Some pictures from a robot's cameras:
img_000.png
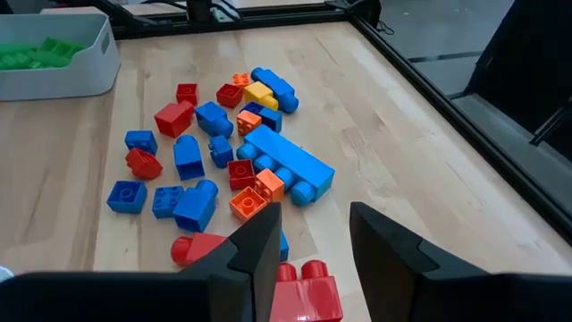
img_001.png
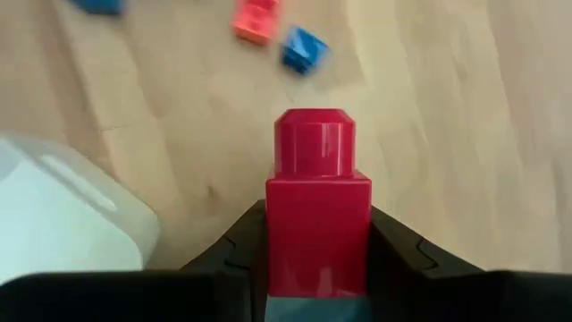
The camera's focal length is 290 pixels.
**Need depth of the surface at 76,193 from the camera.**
approx. 17.8 cm

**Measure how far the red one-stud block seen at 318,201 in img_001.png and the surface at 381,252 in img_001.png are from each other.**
approx. 2.2 cm

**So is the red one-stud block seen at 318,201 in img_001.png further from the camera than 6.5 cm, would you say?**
yes

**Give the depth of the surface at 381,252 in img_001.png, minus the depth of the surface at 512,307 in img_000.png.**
4.2 cm

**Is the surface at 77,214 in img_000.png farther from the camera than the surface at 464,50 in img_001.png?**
yes

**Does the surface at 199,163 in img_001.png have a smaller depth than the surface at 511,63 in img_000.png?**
yes

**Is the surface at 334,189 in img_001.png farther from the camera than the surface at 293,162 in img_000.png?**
no

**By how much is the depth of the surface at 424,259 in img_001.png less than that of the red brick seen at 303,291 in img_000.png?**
20.5 cm

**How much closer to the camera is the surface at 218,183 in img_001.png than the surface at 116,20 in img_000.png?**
33.3 cm

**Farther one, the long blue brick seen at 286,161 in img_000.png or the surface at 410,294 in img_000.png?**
the long blue brick seen at 286,161 in img_000.png

